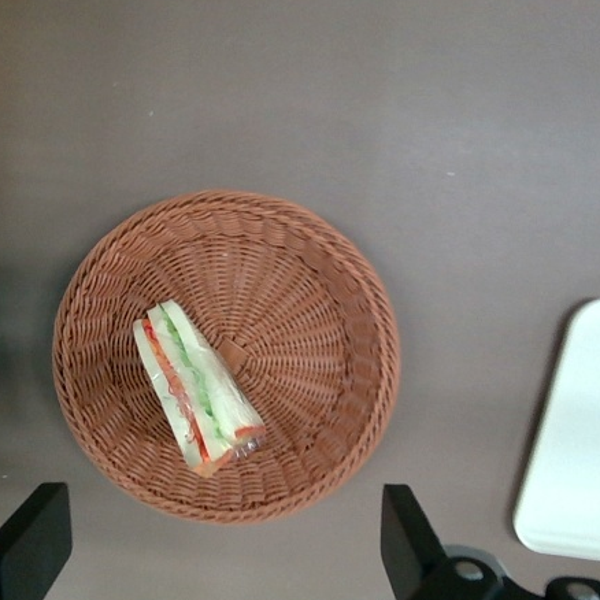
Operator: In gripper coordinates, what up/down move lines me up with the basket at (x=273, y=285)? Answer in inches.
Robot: Up by 1.2 in
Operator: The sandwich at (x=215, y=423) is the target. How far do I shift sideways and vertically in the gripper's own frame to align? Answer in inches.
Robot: Left by 1.1 in; down by 2.5 in
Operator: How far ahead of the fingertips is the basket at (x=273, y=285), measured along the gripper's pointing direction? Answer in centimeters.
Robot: 32.0 cm
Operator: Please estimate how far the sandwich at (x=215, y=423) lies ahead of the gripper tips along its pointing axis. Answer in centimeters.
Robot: 22.7 cm
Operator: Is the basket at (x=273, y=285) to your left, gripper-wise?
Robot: No
